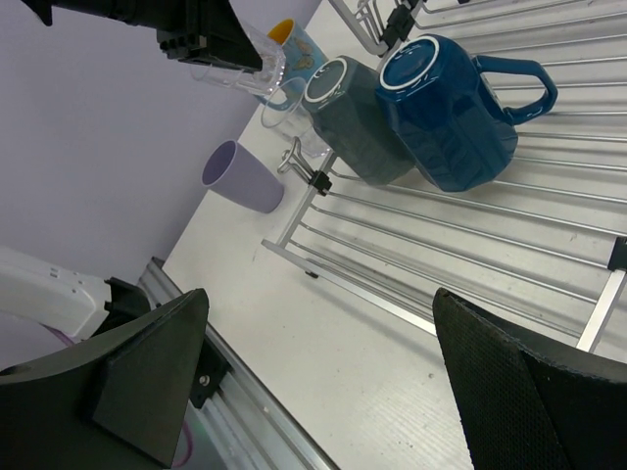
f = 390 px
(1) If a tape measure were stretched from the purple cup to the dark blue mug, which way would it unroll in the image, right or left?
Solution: Right
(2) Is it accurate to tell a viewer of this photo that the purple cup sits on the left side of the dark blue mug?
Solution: Yes
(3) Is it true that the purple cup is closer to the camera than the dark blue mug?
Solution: No
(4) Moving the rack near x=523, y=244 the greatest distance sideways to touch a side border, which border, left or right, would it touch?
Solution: Left
